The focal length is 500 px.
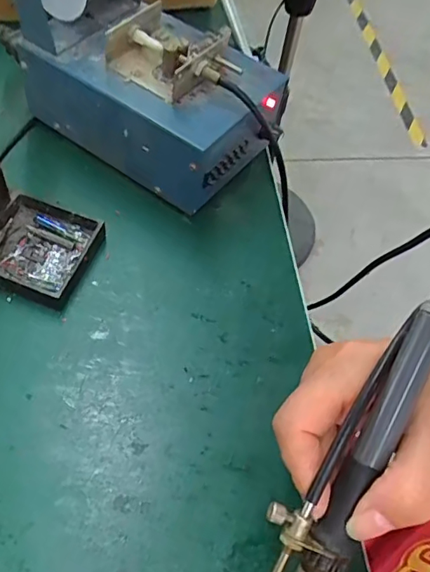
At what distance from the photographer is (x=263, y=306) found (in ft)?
1.221

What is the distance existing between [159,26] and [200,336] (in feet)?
0.871

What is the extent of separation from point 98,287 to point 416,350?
224 mm

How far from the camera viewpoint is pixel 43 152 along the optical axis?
1.447 ft

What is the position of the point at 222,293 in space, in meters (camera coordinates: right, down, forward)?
(0.005, 0.007, 0.377)

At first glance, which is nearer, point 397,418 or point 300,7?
point 397,418

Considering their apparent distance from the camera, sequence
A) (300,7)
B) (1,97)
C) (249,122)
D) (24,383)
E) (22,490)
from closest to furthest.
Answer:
(22,490) → (24,383) → (249,122) → (1,97) → (300,7)

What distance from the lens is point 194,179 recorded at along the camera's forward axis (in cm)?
38.2

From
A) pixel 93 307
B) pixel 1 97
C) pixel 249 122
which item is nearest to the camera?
pixel 93 307

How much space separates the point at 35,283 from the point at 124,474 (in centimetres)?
14.5

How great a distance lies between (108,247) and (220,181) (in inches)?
4.01

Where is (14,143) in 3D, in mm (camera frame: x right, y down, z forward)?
(-179, -127, 446)

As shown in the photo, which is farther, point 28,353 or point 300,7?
point 300,7

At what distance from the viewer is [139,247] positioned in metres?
0.384

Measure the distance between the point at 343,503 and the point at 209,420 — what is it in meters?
0.119

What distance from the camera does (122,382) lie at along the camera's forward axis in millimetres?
319

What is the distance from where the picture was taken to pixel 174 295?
1.198 ft

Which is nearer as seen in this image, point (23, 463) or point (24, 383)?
point (23, 463)

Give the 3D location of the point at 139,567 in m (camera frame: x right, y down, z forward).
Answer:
(-0.041, 0.153, 0.259)

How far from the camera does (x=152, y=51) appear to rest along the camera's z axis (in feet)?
1.340

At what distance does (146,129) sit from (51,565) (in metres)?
0.295

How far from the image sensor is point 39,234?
0.370 meters

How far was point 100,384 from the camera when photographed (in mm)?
316
